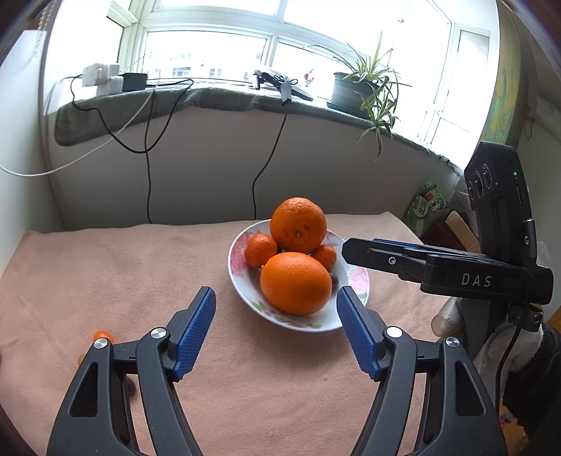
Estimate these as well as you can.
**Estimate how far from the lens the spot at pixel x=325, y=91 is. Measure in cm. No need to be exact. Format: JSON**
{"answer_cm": 106}

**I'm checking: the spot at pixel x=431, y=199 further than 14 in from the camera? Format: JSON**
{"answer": true}

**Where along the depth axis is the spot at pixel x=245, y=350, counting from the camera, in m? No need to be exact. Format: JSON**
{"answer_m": 0.19}

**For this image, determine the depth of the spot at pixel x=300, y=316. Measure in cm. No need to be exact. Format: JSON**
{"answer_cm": 22}

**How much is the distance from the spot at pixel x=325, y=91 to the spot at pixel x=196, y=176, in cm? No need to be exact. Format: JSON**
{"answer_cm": 108}

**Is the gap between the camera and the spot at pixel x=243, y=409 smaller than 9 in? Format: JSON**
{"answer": true}

